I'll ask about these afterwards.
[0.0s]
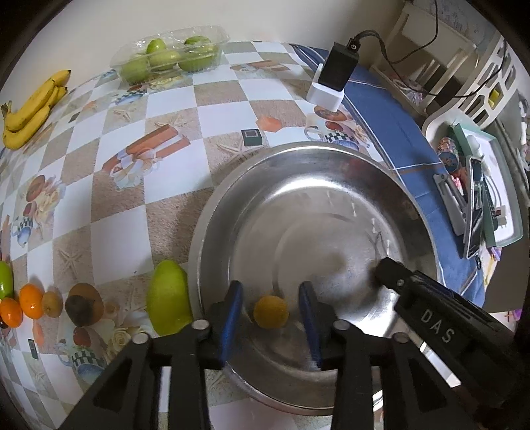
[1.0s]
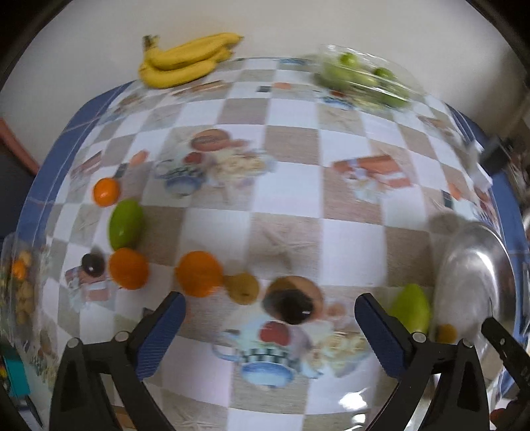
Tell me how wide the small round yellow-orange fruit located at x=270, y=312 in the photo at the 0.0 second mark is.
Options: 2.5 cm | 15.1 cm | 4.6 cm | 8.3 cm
2.5 cm
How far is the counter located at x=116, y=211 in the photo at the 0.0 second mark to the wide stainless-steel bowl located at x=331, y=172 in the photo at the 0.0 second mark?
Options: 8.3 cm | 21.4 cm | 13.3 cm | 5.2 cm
21.4 cm
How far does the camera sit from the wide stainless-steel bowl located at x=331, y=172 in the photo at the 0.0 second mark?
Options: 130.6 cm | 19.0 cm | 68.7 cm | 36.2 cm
19.0 cm
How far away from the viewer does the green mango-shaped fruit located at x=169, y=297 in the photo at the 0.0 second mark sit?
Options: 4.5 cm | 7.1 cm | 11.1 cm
11.1 cm
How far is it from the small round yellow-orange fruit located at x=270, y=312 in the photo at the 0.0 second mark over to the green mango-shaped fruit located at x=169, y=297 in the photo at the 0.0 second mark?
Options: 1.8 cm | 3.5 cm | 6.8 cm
6.8 cm
